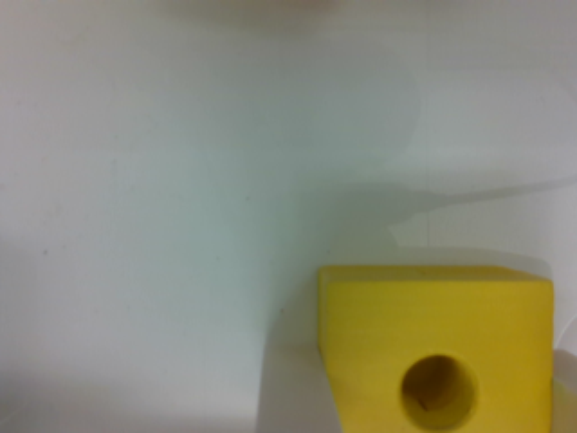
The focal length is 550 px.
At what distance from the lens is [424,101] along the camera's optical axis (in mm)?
151

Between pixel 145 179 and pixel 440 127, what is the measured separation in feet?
0.268

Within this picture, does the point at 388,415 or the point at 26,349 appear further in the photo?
the point at 26,349

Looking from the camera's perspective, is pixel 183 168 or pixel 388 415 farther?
pixel 183 168

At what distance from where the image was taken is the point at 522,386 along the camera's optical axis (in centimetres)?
12.5

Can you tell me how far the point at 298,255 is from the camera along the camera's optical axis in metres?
0.152

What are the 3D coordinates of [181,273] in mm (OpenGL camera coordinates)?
(-30, -16, -152)

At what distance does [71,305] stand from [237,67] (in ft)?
0.258

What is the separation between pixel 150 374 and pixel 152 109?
0.072 m

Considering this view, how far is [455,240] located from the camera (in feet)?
0.500

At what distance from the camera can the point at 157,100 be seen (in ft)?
0.492

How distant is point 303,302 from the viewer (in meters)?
0.152

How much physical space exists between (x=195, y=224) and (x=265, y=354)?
0.131 ft

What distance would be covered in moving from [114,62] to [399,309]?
98 millimetres

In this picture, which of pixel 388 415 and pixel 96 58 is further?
pixel 96 58

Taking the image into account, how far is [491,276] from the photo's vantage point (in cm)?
13.1

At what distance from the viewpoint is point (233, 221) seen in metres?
0.151

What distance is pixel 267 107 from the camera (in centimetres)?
15.1

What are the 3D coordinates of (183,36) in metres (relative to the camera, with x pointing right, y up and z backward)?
(-0.029, 0.048, -0.150)

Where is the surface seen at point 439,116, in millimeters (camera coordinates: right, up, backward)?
(41, 27, -151)

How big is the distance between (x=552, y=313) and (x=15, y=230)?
136mm
